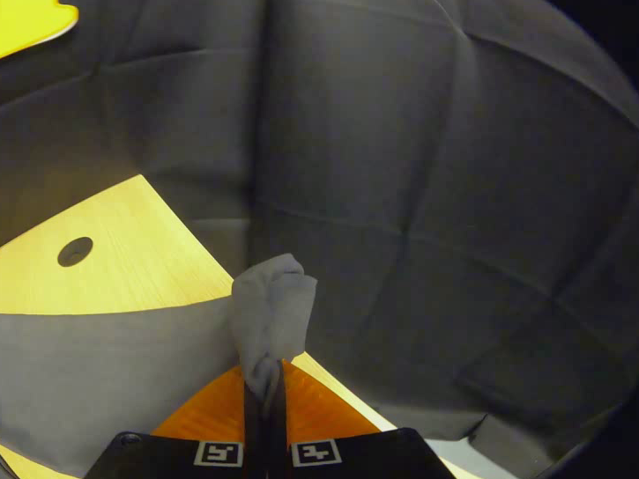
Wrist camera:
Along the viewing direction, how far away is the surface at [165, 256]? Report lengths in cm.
about 24.3 cm
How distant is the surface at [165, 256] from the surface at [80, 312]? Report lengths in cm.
about 10.7 cm
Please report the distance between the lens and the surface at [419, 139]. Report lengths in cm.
about 34.6 cm
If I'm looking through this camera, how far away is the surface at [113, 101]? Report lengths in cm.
about 25.9 cm
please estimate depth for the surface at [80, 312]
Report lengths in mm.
about 179 mm
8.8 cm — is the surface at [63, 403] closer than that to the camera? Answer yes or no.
no
